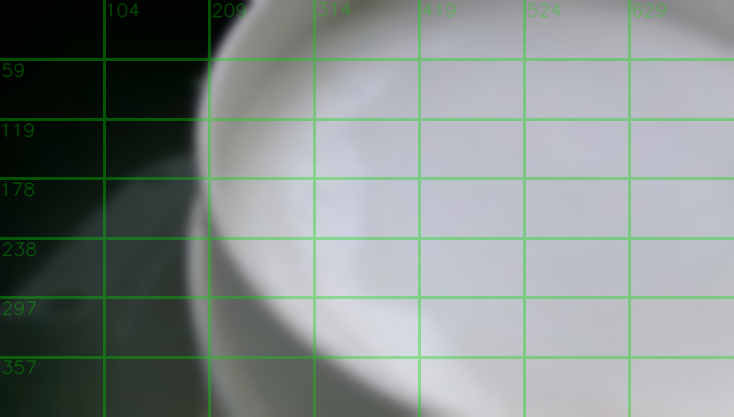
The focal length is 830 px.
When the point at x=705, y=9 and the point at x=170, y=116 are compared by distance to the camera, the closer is the point at x=705, y=9.
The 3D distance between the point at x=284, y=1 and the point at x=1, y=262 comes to 1.3 m.
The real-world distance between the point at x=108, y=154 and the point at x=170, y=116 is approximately 0.1 m.
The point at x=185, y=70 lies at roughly 1.3 m from the camera.
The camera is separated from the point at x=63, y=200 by 1.3 m.
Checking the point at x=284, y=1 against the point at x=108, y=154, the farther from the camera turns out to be the point at x=108, y=154.
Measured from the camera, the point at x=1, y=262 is 1.3 m away.
